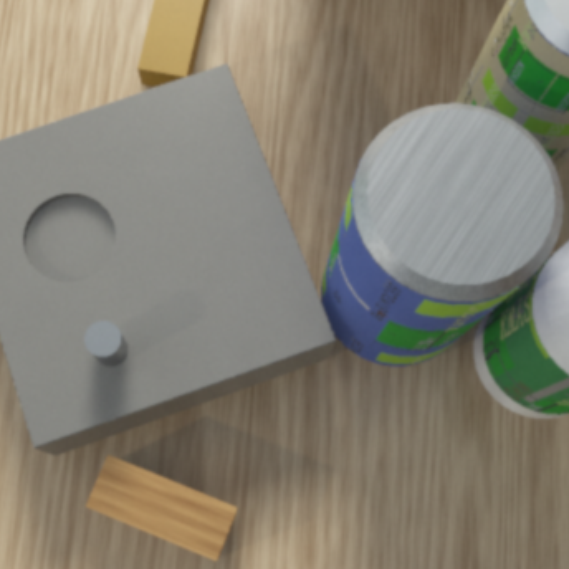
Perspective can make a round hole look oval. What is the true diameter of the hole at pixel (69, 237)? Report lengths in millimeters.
39
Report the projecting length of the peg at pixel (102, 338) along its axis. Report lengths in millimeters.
21
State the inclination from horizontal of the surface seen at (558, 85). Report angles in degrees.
90
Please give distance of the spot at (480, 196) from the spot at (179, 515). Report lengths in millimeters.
167
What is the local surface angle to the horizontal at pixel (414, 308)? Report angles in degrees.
90
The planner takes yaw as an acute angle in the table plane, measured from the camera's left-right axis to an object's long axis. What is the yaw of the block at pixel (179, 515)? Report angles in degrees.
21
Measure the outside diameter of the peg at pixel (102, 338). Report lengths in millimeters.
14
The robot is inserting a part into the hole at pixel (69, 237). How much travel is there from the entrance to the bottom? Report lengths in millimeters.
4
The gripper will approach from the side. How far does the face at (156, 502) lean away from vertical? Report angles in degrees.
90
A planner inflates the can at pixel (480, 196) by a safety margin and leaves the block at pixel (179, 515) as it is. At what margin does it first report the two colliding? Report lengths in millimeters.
85
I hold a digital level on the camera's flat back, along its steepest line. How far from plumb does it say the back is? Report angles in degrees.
74
